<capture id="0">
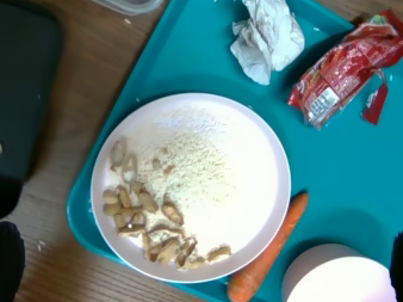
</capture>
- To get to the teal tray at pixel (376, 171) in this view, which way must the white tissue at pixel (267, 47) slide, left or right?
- Right.
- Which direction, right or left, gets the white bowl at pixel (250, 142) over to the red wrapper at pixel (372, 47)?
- Right.
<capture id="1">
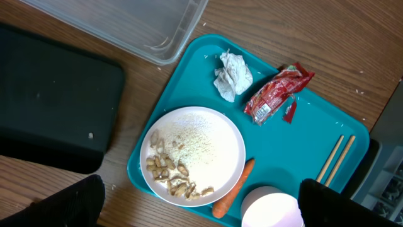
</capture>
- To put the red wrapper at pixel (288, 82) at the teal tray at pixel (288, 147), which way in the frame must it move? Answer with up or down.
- Down.
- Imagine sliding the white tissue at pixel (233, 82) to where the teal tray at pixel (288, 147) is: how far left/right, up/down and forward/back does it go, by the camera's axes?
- 12.0 centimeters right, 11.7 centimeters down and 7.4 centimeters forward.
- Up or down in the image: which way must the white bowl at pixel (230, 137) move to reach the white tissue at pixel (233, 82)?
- Up.
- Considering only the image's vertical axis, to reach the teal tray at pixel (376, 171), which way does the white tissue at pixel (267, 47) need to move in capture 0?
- Down.
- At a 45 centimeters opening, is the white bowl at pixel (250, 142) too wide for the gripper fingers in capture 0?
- No.
